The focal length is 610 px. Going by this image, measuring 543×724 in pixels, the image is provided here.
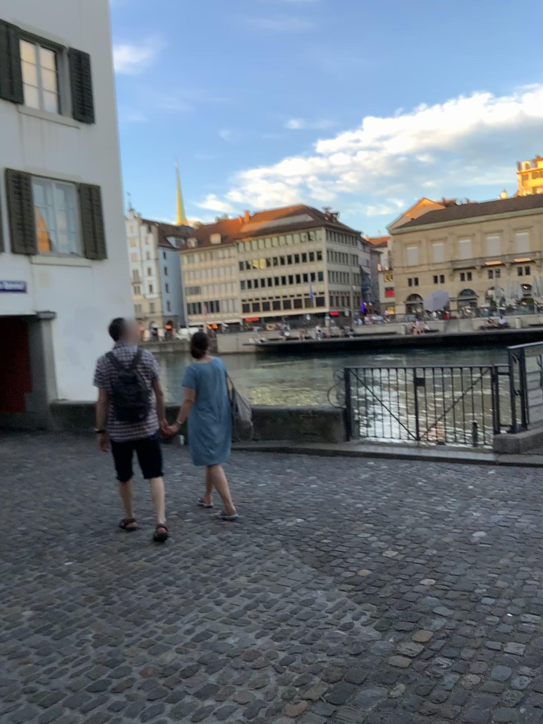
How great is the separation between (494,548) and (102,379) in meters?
3.01

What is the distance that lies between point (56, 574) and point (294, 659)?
1.93 meters

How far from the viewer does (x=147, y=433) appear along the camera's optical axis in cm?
462

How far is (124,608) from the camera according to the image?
334 centimetres

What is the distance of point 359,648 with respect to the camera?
2.77 m

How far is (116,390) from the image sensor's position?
457 cm

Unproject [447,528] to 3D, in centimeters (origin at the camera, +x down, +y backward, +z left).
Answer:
(128, -444, -129)

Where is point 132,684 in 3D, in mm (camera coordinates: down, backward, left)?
(1395, -2561, 580)

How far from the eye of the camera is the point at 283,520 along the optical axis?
4902mm

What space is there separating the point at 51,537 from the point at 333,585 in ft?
7.96

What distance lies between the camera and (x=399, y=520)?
4727 millimetres

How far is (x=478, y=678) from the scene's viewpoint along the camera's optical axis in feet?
8.09

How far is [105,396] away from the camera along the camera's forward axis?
15.1 feet

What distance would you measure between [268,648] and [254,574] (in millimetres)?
937

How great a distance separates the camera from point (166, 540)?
4500 mm

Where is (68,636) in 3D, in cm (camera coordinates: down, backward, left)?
(142, -305, 102)
